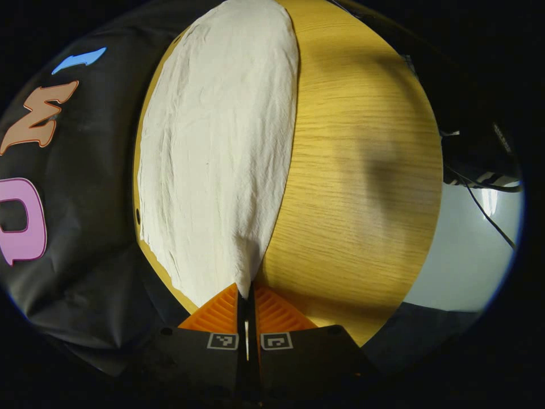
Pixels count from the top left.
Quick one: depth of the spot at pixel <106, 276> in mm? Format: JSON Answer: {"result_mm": 378}
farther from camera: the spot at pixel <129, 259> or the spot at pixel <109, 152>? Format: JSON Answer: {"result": "spot at pixel <129, 259>"}
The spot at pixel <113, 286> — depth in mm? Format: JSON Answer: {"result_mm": 391}
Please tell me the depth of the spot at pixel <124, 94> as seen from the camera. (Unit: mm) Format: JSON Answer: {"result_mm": 381}
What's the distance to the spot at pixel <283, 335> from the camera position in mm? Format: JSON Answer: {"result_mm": 61}
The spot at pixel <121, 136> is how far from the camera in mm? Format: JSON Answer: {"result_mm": 440}
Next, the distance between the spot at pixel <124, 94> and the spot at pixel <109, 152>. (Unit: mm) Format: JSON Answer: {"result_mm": 274}
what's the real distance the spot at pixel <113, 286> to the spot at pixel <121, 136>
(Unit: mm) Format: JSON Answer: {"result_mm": 620}
